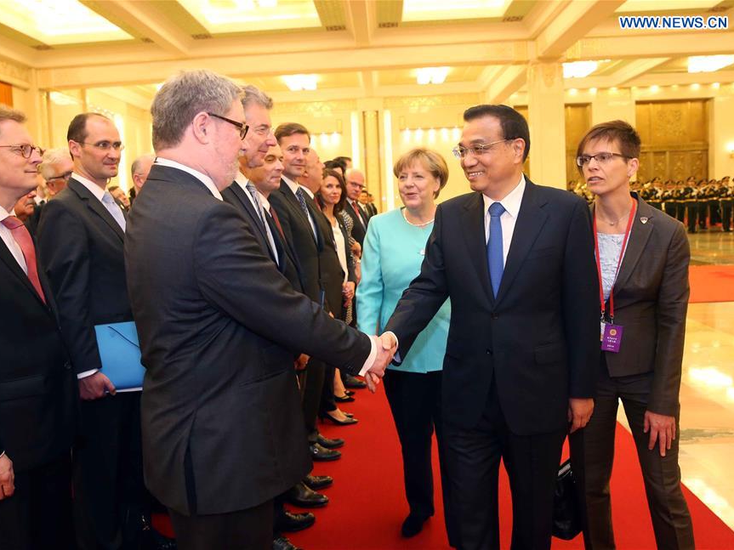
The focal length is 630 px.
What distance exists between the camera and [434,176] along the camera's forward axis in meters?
2.87

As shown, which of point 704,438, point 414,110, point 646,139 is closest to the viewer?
point 704,438

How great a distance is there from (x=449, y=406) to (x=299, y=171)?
5.68 ft

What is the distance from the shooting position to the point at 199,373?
1.51m

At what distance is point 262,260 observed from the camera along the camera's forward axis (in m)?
1.56

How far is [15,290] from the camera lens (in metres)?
1.89

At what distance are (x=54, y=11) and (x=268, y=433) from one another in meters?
12.3

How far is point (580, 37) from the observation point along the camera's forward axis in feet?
36.2

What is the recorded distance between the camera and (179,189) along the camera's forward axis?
5.09ft

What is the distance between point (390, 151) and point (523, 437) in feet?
60.7

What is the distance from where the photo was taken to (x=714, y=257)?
12.5 m

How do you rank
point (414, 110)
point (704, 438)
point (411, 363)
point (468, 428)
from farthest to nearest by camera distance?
point (414, 110) > point (704, 438) > point (411, 363) > point (468, 428)

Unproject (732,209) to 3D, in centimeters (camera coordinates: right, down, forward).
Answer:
(1152, -206, 1970)

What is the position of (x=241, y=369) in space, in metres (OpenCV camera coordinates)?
(-0.31, 0.23, 1.55)

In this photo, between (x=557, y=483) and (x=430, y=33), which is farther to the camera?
(x=430, y=33)

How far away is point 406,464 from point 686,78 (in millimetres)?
23995

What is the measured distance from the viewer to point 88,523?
8.32ft

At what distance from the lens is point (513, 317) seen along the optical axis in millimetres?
1990

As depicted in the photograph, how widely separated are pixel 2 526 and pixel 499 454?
1.56 m

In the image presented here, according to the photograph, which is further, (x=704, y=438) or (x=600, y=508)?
(x=704, y=438)

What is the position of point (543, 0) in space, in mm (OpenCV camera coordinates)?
(3046, -4729, 10782)

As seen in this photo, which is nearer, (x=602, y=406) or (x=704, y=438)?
(x=602, y=406)

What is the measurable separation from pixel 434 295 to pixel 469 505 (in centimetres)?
73
